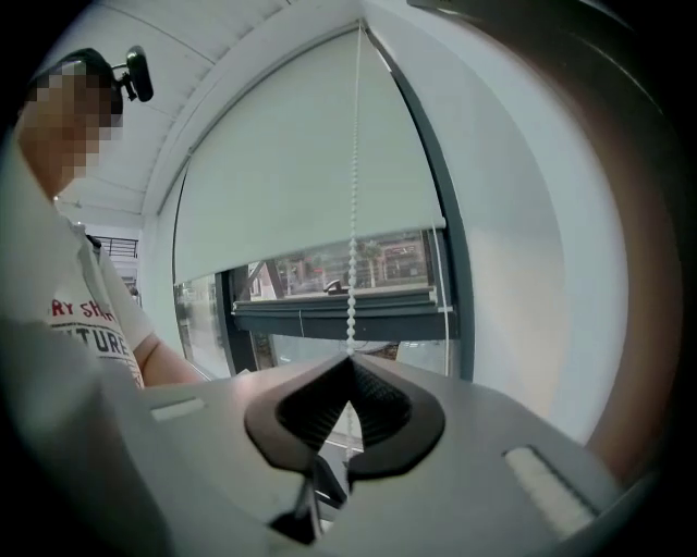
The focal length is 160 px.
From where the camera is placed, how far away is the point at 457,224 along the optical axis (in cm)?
30.6

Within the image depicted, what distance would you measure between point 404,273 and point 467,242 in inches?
6.22

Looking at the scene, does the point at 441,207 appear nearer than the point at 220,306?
Yes

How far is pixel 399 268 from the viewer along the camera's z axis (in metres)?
0.390

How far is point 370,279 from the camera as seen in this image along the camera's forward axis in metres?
0.417

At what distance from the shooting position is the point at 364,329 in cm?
42.2

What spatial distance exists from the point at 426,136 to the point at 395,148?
8.6cm

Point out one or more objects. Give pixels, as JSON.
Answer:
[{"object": "blind", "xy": [305, 184]}, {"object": "chain", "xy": [353, 212]}]

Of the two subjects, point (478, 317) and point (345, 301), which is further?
point (345, 301)

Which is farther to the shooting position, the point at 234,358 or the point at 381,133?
the point at 234,358

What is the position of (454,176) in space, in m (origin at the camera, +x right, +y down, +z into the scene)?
(0.224, -0.219, 0.297)

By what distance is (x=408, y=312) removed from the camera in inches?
14.60

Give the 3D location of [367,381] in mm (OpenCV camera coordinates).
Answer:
(8, 60, 83)

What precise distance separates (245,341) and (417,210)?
854 millimetres

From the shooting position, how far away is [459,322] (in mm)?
320

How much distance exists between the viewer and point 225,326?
607 millimetres

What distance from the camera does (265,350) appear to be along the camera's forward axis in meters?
0.672

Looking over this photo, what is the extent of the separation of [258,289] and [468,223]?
706 mm
